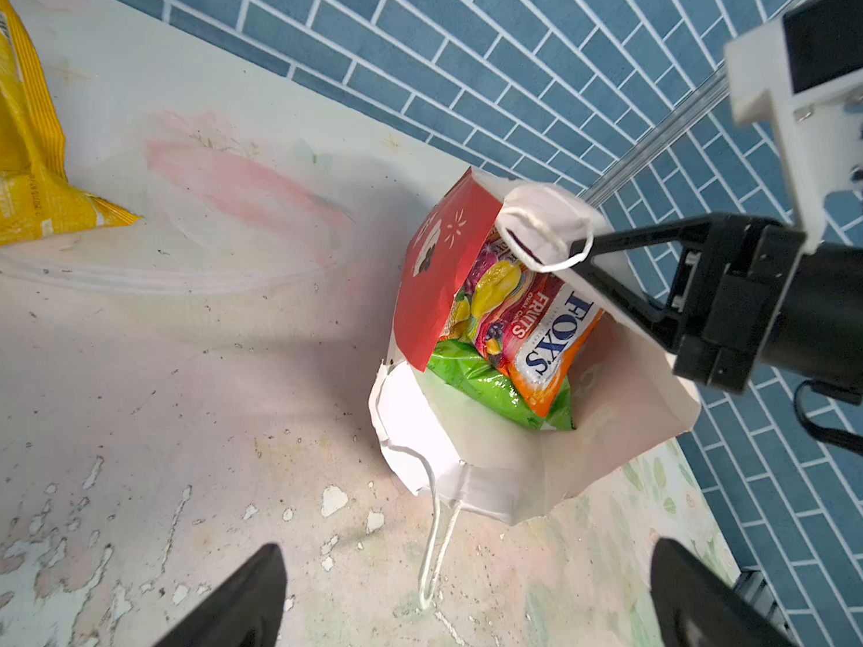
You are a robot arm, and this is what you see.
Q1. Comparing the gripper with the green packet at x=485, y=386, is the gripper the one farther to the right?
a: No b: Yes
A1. a

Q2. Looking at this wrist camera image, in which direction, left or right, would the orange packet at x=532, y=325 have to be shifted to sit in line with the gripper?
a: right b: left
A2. b

